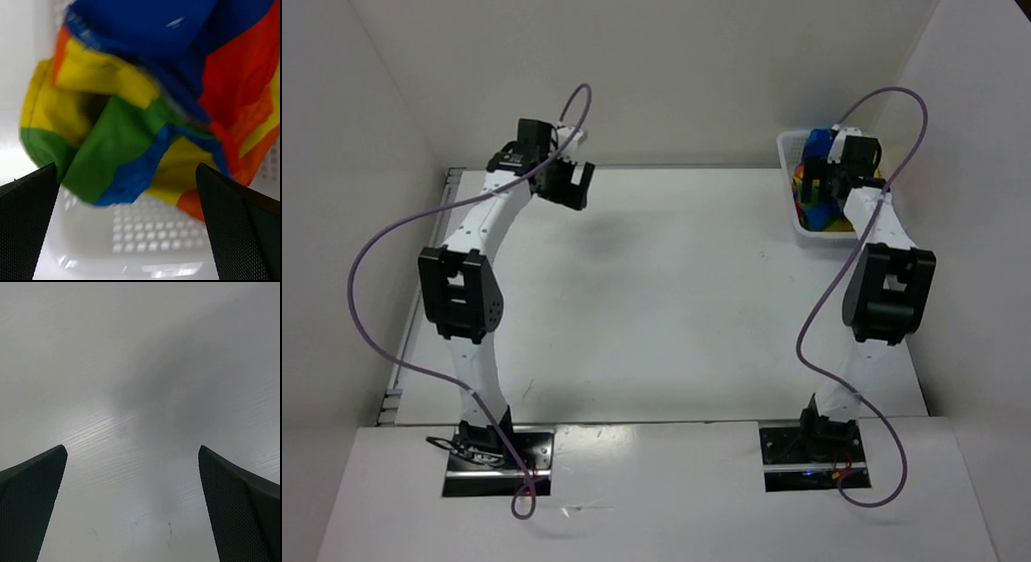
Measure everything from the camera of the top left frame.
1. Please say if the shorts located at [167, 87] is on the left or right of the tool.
Right, as far as I can tell.
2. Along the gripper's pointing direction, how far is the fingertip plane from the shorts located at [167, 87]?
About 47 millimetres.
